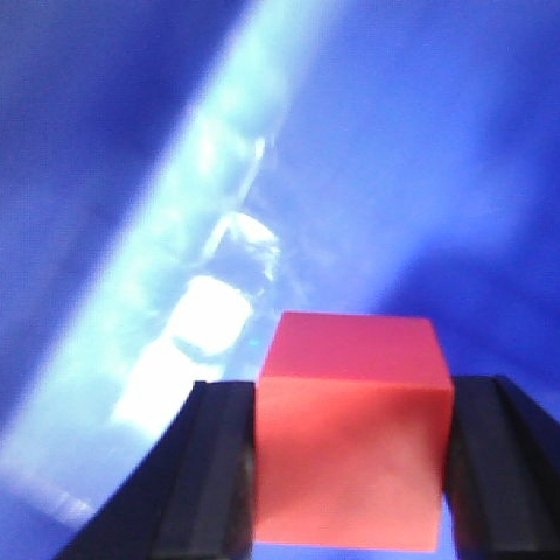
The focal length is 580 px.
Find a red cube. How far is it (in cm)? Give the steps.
Location: (354, 405)
Endpoints: (255, 426), (447, 435)
Size in the image = sqrt((447 - 255)**2 + (435 - 426)**2) = 192 px
Physical size ~ 3.4 cm
Distance from the camera = focal length * physical size / size in the image = 580 * 3.4 / 192 = 10.3 cm
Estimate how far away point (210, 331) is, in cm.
27.1
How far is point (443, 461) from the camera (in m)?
0.103
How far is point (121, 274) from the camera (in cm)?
27.2
